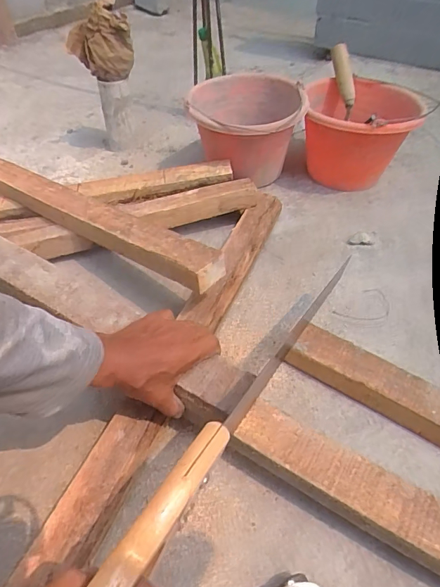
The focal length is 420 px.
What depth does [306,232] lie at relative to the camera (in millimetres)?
811

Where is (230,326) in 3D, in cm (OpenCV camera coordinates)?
(1.7, 5.0, 64.0)

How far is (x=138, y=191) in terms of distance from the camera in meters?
0.81

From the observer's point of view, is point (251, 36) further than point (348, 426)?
Yes

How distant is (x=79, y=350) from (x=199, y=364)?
0.14 meters

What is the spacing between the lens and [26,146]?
3.741 ft

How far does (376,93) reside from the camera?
952mm

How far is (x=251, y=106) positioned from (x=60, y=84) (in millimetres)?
834

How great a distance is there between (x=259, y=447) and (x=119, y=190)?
0.57m

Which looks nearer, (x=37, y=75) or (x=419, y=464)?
(x=419, y=464)

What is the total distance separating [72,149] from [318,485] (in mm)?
1044

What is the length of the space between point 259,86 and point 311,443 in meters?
0.80

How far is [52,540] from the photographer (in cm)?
40.7

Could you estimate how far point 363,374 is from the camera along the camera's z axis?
53.8cm

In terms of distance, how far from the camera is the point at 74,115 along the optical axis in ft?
4.23

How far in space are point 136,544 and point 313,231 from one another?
66.3 centimetres

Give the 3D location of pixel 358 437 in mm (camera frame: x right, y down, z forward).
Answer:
(175, 182, 527)

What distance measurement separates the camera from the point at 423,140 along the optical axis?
1.11m

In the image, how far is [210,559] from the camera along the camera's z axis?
43.4cm

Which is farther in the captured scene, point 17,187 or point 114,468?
point 17,187

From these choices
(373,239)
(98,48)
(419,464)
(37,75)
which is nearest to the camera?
(419,464)

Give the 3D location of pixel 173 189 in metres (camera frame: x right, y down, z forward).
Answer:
(-0.090, -0.200, 0.800)

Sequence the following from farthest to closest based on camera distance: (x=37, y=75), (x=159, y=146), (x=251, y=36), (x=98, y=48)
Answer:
1. (x=251, y=36)
2. (x=37, y=75)
3. (x=159, y=146)
4. (x=98, y=48)
